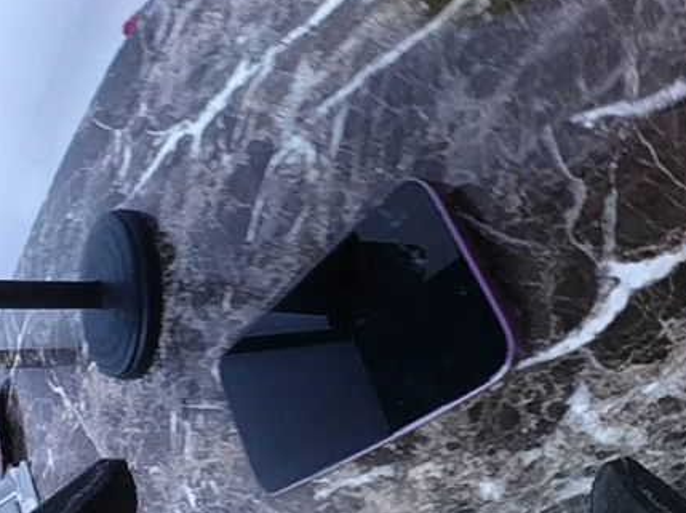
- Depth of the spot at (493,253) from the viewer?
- 16.3 centimetres or so.
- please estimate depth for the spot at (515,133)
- About 15.7 centimetres.
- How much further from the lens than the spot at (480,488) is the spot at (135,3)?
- The gap is 22.0 centimetres.
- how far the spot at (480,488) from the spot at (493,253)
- Straight line: 7.6 centimetres.
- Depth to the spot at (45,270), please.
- 49.8 centimetres from the camera.
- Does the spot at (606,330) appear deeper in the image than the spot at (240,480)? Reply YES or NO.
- NO.
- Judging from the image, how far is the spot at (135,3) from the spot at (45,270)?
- It's about 27.8 centimetres.
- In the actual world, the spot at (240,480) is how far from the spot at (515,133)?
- Straight line: 20.6 centimetres.
